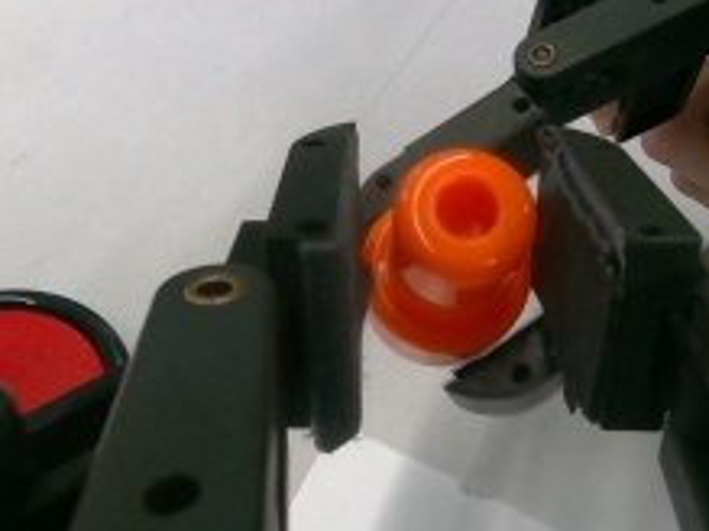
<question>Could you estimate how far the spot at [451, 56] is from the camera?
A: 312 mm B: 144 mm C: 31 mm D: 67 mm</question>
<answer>A</answer>
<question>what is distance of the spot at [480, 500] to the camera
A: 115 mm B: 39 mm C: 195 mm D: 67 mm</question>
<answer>C</answer>
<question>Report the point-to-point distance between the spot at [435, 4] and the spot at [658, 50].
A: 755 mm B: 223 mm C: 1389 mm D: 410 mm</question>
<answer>B</answer>
